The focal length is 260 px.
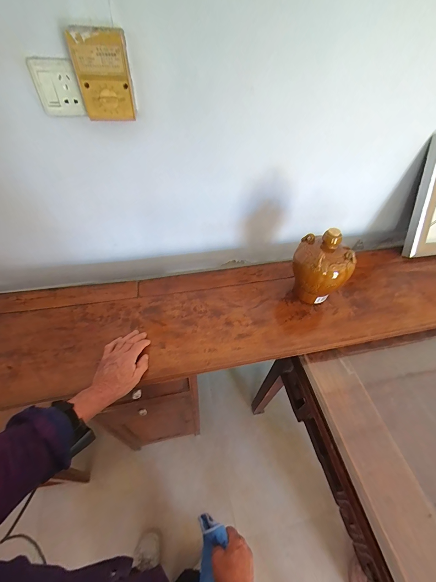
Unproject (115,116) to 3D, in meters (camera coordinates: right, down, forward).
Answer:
(-0.204, -0.346, 0.511)

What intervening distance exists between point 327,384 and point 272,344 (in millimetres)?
175

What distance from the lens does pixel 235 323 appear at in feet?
2.240

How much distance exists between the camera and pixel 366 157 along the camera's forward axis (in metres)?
0.782

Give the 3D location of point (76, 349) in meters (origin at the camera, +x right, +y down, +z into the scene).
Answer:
(-0.333, 0.137, 0.608)

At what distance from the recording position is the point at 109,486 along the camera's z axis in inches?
46.48

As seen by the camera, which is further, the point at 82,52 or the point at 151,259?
the point at 151,259

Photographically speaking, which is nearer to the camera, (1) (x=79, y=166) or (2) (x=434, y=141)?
(1) (x=79, y=166)

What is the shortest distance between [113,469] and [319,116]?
5.285ft

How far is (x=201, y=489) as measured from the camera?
3.869ft

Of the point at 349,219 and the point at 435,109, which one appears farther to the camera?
the point at 349,219

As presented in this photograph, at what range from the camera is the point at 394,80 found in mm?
655

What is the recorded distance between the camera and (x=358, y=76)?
643 mm

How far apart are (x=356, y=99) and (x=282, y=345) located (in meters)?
0.668

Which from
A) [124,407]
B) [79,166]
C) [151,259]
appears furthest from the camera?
[151,259]

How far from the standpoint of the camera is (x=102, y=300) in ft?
2.364

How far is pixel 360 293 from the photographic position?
771mm

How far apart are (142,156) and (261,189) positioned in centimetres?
36.0

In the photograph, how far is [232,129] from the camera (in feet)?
2.304

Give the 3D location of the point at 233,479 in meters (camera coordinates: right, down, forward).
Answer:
(0.072, 0.895, 1.222)

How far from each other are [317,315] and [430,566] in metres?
0.504

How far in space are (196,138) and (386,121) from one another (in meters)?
0.529

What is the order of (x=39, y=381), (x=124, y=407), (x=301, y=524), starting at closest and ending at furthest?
(x=39, y=381)
(x=124, y=407)
(x=301, y=524)
